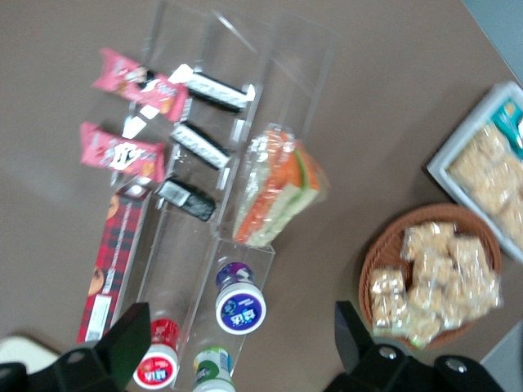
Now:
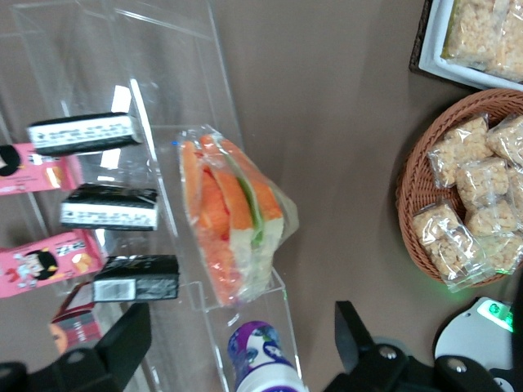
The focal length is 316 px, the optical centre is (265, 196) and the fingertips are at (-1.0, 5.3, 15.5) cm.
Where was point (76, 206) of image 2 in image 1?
[185, 130]
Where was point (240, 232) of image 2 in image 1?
[291, 187]
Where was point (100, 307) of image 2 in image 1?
[148, 201]
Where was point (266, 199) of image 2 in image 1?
[313, 178]
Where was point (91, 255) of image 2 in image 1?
[155, 168]
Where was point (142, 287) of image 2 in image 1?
[190, 202]
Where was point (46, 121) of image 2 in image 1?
[203, 74]
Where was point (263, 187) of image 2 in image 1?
[313, 172]
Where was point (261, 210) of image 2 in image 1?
[308, 182]
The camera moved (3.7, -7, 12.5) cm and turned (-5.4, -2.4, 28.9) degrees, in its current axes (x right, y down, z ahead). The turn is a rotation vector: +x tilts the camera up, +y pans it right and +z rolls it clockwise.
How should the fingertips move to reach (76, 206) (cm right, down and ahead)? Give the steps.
In image 1: (185, 130)
Lens distortion: small
Without the rotation = (185, 130) rotated by (5.4, 2.4, -28.9) degrees = (168, 145)
Shift in x = 168 − 76 = 92 px
Pixels from centre = 168 − 265 = -97 px
Depth = (focal length × move right − pixels from centre × move ahead) / shift = (316 × 3.7 − (-97) × 12.5) / 92 = (1169.2 − (-1212.5)) / 92 = 2381.7 / 92 = 25.9 cm
Right of the camera = (x − centre x) × depth / focal length = (76 − 265) × 25.9 / 316 = -15.5 cm
Down from the camera = (y − centre y) × depth / focal length = (206 − 196) × 25.9 / 316 = 0.8 cm
Offset = (right, down, depth) − fingertips = (-15.5, 0.8, 25.9) − (-1.0, 5.3, 15.5) = (-14.5, -4.5, 10.4) cm
Between the fingers? no
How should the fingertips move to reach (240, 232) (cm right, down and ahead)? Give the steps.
In image 1: (291, 187)
Lens distortion: small
Without the rotation = (291, 187) rotated by (5.4, 2.4, -28.9) degrees = (289, 143)
Shift in y = 143 − 232 = -89 px
Pixels from centre = 143 − 196 = -53 px
Depth = (focal length × move down − pixels from centre × move ahead) / shift = (316 × (-7) − (-53) × 12.5) / (-89) = (-2212 − (-662.5)) / (-89) = -1549.5 / (-89) = 17.4 cm
Right of the camera = (x − centre x) × depth / focal length = (240 − 265) × 17.4 / 316 = -1.4 cm
Down from the camera = (y − centre y) × depth / focal length = (232 − 196) × 17.4 / 316 = 2.0 cm
Offset = (right, down, depth) − fingertips = (-1.4, 2.0, 17.4) − (-1.0, 5.3, 15.5) = (-0.4, -3.3, 1.9) cm
Between the fingers? no
